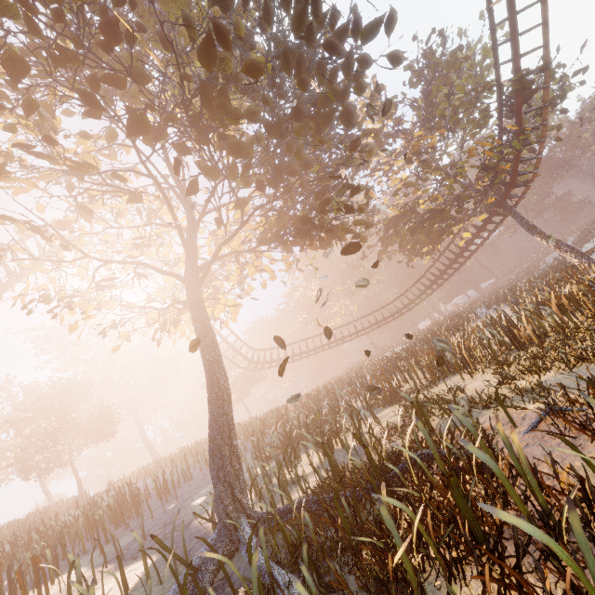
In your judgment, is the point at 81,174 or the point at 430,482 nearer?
the point at 430,482

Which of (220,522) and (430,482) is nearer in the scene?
(430,482)

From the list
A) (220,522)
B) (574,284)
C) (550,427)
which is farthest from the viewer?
(574,284)

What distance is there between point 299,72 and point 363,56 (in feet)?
3.89

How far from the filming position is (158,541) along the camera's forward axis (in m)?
4.45

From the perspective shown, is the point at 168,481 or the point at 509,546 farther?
the point at 168,481

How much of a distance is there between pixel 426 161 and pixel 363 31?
47.5ft

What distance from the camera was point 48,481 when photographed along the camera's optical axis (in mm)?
60656

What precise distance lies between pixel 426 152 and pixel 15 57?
63.5ft

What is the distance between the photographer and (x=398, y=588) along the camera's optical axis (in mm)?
2701

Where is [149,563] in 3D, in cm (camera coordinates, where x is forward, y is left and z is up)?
(643, 321, -576)

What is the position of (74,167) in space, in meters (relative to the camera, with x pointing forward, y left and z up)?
(5.71, 4.27, 2.49)

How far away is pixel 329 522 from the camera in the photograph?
452cm

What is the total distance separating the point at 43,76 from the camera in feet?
23.5

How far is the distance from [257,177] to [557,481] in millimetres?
9173

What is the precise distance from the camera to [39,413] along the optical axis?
2747cm

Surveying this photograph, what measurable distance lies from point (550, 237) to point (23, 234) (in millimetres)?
8218

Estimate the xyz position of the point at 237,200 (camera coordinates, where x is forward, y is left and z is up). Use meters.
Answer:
(6.66, 1.34, 2.17)

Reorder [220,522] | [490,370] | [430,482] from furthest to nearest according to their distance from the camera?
1. [490,370]
2. [220,522]
3. [430,482]

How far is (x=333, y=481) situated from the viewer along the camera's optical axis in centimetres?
553

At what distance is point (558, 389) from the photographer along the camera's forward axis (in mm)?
5605

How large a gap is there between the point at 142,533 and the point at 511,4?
2564 centimetres

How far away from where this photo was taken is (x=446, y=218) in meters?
19.5
